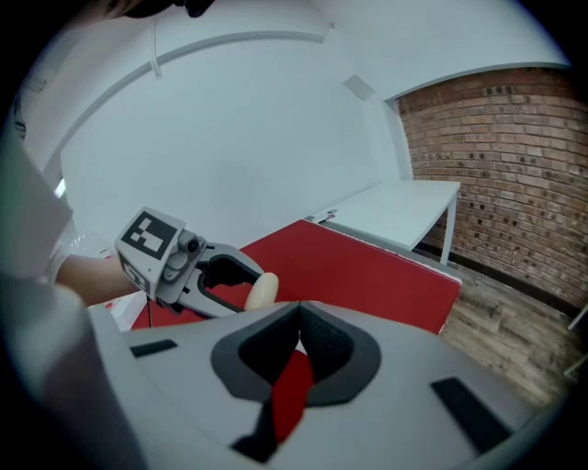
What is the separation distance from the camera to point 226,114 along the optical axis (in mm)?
616

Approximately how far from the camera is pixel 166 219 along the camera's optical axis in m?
0.144

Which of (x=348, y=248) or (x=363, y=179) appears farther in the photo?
(x=363, y=179)

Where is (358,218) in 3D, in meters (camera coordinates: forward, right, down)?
(0.624, 0.296, -0.067)

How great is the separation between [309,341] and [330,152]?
104.9 cm

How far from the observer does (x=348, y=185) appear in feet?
3.254

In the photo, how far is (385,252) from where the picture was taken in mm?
371

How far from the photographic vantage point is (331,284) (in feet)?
1.155

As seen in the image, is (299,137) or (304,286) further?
(299,137)

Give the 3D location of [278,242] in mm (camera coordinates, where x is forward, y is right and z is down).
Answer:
(708, -90, 51)

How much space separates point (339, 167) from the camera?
933 millimetres

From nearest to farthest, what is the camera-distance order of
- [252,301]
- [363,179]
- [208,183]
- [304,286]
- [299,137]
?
[252,301] < [304,286] < [208,183] < [299,137] < [363,179]

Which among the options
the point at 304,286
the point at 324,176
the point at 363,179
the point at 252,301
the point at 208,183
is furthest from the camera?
the point at 363,179

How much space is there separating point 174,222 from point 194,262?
60 mm

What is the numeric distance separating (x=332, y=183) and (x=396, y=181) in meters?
0.588

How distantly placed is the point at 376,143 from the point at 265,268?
1320mm

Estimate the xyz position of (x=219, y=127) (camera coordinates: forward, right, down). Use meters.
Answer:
(0.625, -0.444, -0.611)

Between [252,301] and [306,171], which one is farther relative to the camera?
[306,171]

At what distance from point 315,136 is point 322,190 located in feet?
1.237

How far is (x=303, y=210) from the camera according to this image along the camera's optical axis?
3.011 feet

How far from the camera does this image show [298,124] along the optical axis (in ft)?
2.513

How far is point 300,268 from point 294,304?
36.5 cm

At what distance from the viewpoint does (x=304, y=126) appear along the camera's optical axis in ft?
2.567
